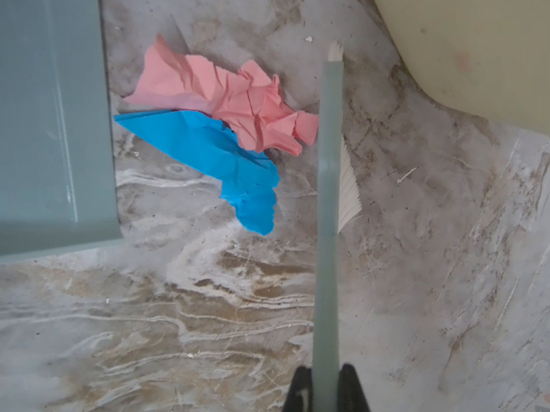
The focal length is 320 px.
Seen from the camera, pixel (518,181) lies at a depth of 0.26 metres.
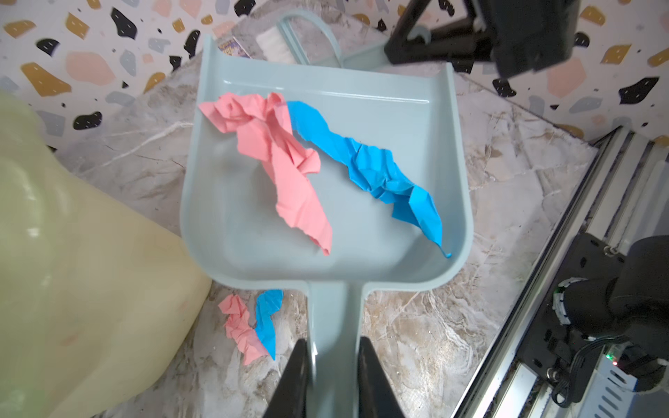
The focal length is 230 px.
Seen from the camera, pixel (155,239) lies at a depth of 0.22 metres.
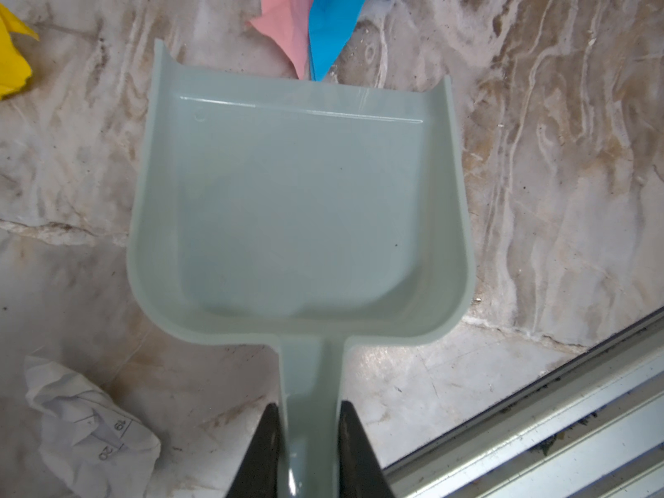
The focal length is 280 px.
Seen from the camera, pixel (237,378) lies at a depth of 0.14 metres.
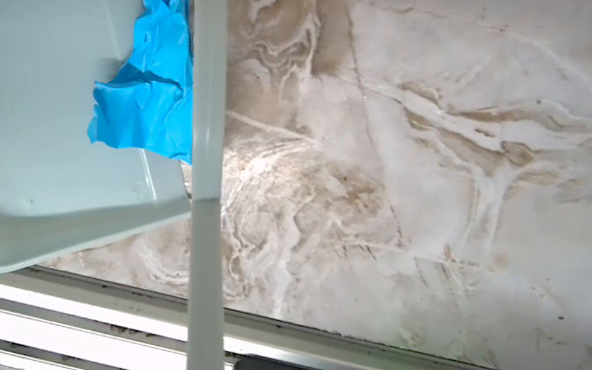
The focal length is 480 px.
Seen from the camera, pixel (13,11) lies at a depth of 0.18 metres.
